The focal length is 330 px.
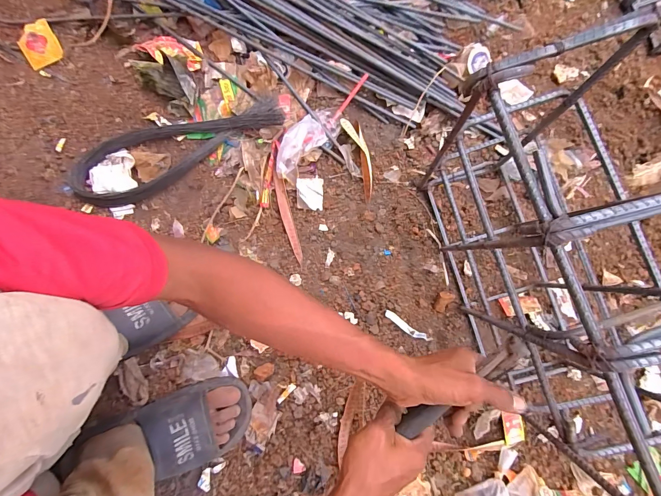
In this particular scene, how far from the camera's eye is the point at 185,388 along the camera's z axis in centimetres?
54.3

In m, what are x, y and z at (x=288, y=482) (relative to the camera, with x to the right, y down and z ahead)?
(-0.067, 0.377, 0.538)

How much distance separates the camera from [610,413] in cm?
59.1

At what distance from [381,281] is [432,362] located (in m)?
0.278

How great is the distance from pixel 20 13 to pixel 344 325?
940 mm

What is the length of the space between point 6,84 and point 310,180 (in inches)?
25.11

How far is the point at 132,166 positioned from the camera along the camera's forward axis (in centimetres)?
62.3

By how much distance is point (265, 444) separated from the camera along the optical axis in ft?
1.777

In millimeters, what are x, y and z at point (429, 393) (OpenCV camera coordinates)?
(98, 145, 332)

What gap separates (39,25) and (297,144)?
59.4 cm

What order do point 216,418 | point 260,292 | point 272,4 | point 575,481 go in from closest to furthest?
1. point 260,292
2. point 216,418
3. point 575,481
4. point 272,4

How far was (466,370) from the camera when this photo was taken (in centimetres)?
33.8

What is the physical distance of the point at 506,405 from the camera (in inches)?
13.08

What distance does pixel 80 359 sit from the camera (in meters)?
0.191

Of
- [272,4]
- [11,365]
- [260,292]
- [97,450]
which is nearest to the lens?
[11,365]

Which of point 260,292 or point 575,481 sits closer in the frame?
point 260,292

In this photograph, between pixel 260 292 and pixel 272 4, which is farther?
pixel 272 4

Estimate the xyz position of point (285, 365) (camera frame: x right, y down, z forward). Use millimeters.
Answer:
(-79, 206, 585)

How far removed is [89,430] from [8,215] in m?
0.485

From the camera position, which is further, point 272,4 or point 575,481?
point 272,4

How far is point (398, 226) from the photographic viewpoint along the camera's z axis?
640 mm

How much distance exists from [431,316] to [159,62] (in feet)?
2.317

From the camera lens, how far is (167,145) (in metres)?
0.631
